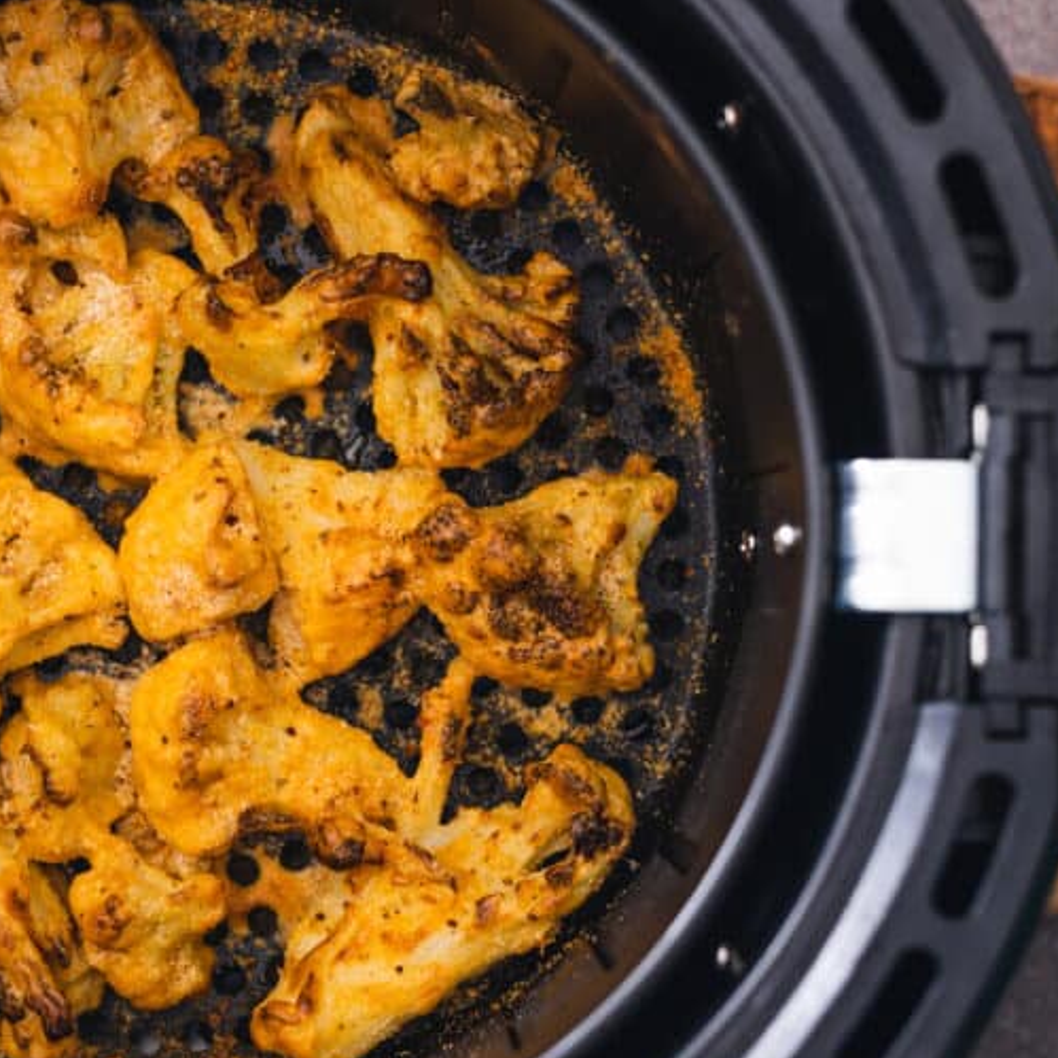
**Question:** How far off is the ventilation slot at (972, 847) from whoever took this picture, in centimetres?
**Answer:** roughly 32.4 cm

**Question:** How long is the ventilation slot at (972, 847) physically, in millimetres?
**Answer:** roughly 22 mm

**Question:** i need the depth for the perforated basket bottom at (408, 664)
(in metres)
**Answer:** roughly 0.392 m

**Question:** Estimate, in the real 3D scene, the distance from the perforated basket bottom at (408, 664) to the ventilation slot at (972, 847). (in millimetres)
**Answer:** roughly 109 mm

